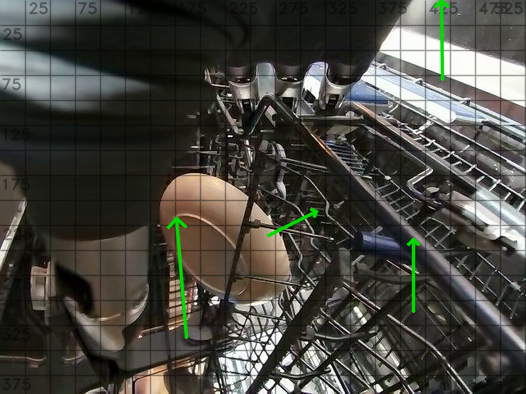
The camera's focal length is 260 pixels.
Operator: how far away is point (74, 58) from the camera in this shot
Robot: 4.6cm
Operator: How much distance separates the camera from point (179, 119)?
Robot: 6.4cm
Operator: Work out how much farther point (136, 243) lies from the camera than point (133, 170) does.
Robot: 2.1cm
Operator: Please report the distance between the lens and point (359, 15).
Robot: 7.2cm
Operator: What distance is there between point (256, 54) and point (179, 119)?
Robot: 4.0cm
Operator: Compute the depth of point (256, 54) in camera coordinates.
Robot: 8.4cm
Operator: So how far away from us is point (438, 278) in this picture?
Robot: 8.2cm
